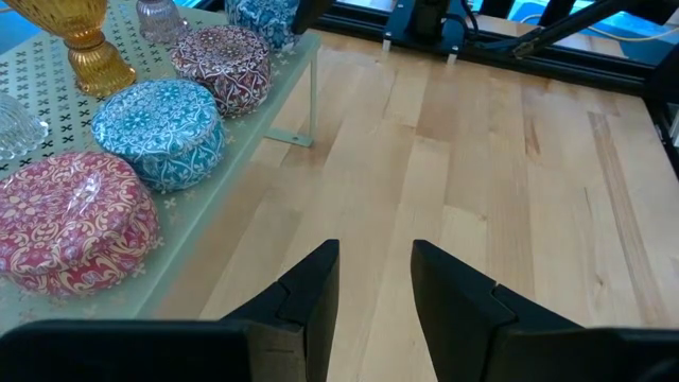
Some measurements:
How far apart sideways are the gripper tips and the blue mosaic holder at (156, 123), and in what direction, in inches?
left by 4.2
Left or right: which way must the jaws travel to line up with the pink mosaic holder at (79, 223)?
left
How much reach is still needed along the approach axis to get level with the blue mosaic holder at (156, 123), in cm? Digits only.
8.1
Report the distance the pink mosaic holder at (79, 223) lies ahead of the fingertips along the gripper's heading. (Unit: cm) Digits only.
3.0
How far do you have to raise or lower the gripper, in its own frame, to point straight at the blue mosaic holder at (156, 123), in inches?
up by 1.2
